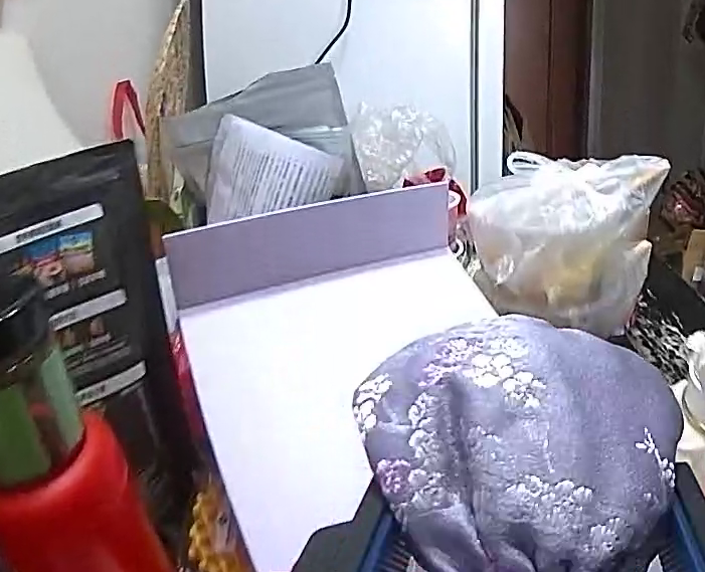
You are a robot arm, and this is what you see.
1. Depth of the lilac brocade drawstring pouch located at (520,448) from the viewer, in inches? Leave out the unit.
3.7
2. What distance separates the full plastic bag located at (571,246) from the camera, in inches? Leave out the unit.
18.7
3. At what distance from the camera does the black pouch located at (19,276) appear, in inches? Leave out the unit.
10.9
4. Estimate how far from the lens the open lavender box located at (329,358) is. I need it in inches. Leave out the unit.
16.3
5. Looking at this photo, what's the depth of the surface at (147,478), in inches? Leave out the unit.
15.5
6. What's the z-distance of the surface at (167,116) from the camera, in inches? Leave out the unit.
25.4
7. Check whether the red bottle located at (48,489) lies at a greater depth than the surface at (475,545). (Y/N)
Y
